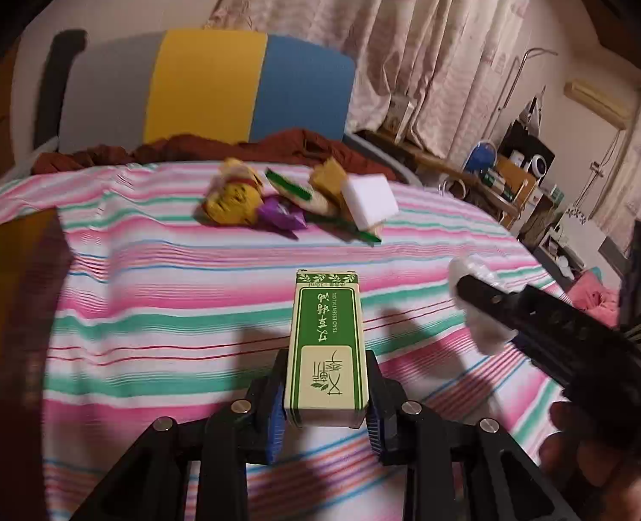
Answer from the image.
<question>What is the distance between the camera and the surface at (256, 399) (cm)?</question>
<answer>7.9 cm</answer>
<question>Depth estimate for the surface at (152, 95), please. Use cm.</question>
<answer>60.4 cm</answer>
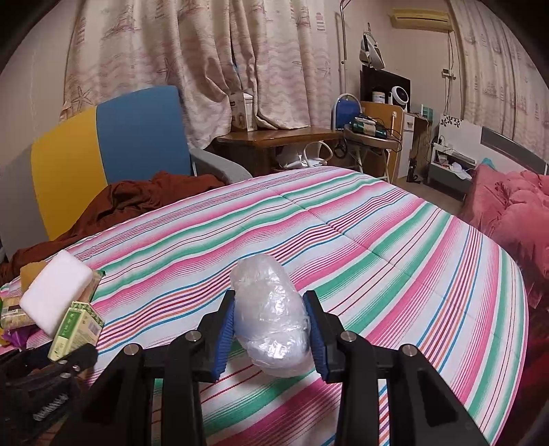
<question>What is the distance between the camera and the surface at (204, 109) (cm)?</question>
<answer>89.7 cm</answer>
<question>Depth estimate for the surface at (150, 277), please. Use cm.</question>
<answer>20.5 cm</answer>
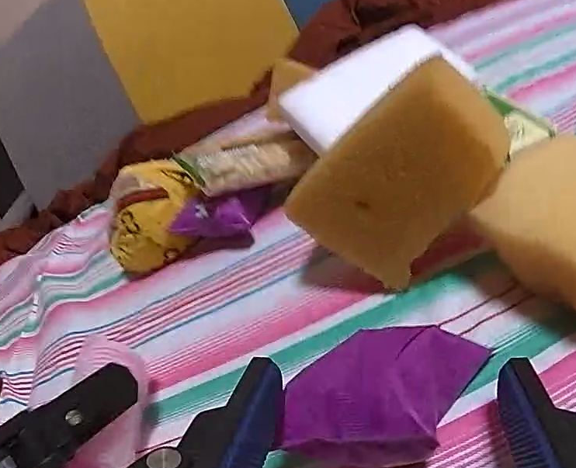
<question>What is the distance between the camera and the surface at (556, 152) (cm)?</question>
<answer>14.1 cm</answer>
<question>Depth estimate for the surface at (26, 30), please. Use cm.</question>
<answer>94.5 cm</answer>
